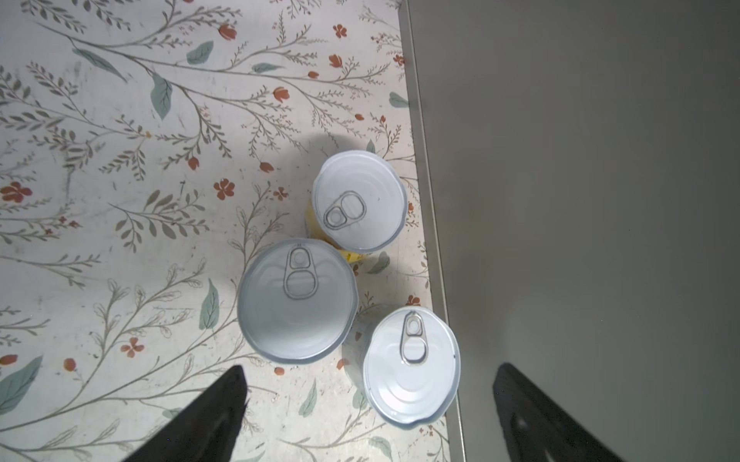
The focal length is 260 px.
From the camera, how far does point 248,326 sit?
155mm

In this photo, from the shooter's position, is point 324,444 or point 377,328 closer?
point 377,328

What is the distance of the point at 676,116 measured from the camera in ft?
0.347

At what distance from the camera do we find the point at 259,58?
0.842 ft

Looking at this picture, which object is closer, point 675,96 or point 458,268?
point 675,96

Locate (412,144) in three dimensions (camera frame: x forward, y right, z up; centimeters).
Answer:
(29.6, 4.9, 9.3)

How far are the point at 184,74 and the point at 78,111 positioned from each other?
8.1cm

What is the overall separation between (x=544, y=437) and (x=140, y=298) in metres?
0.246

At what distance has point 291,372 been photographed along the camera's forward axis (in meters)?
0.211

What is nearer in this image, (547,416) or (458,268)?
(547,416)

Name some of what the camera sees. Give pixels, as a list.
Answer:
- counter [581,199]

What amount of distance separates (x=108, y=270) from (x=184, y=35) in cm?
20.1

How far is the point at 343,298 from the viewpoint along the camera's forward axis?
17.6 cm

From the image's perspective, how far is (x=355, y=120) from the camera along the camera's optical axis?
27.8 centimetres

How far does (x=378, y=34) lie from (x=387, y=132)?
0.121 m

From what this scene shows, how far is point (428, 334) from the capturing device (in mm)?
189

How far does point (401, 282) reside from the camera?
0.842 ft

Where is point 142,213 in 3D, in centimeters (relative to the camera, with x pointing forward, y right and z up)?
(20.0, -17.6, 1.3)
